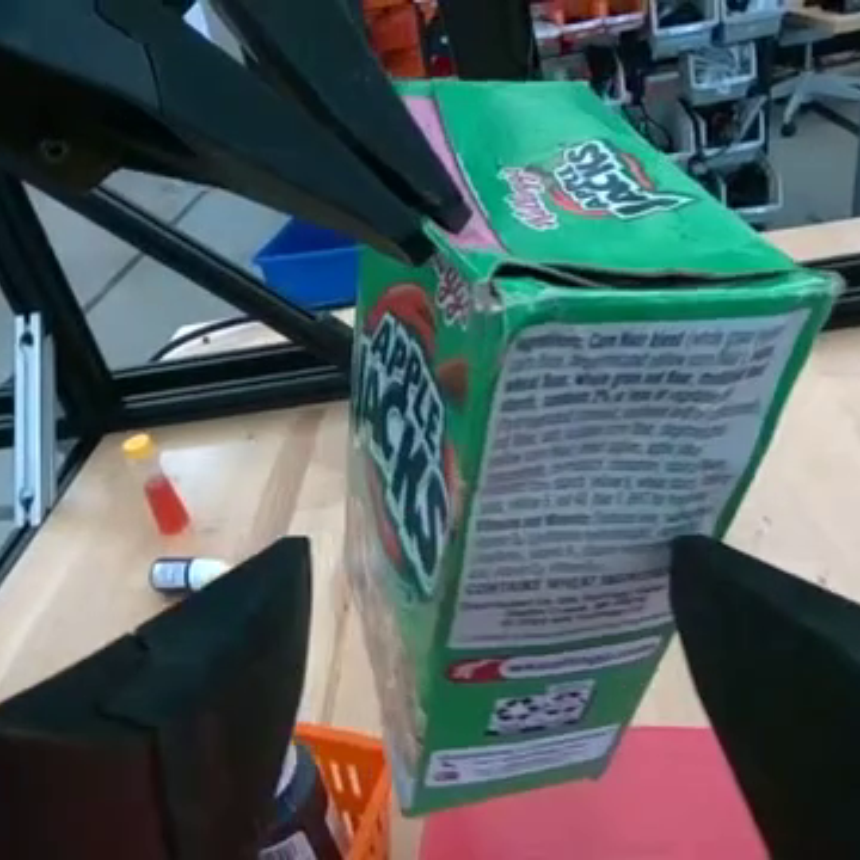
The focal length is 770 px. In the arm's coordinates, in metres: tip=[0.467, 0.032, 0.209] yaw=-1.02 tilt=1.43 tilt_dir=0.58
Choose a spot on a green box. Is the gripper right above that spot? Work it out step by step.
Green box: at (567, 404)
Spot straight below the gripper: (491, 564)
Error right in the picture: about 0.013 m
Error up in the picture: about -0.008 m (as if seen from straight overhead; perspective puts the point's pixel above the landing spot)
Picture right, in the arm's axes = (cos(yaw), sin(yaw)) = (cos(-1.02), sin(-1.02)) = (0.523, -0.852)
Picture up, in the arm's axes = (-sin(yaw), cos(yaw)) = (0.852, 0.523)
Move = error right * picture right + error up * picture up = 0.013 * (0.523, -0.852) + (-0.008) * (0.852, 0.523) = (0.000, -0.015) m
Target = tip + move = (0.467, 0.032) + (0.000, -0.015) = (0.467, 0.017) m
Distance to move = sqrt(0.000^2 + (-0.015)^2) = 0.015 m
Lined up (within 0.02 m)? 0.015 < 0.02, so yes
